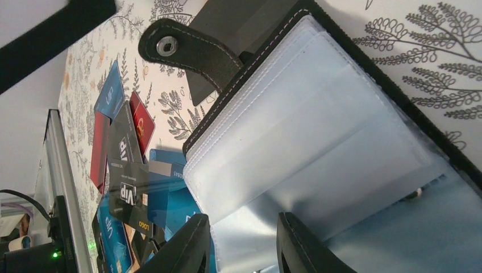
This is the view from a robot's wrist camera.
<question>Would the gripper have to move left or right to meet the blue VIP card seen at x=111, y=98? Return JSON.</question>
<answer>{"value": "left"}</answer>
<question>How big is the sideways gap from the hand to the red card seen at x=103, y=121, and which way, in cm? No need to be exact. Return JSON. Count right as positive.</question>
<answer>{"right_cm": -16}</answer>
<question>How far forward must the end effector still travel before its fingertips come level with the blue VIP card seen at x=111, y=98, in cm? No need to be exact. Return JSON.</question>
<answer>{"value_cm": 17}</answer>
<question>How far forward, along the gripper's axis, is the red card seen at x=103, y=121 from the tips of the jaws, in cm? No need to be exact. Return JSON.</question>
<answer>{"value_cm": 17}</answer>
